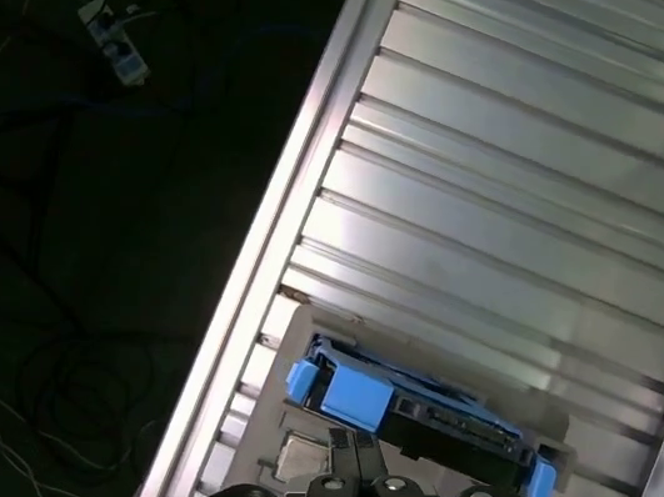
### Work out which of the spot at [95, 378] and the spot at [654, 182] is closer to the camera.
The spot at [654, 182].

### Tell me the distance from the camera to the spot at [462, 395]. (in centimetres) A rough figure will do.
32 centimetres.

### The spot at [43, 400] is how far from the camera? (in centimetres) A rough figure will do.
116 centimetres.

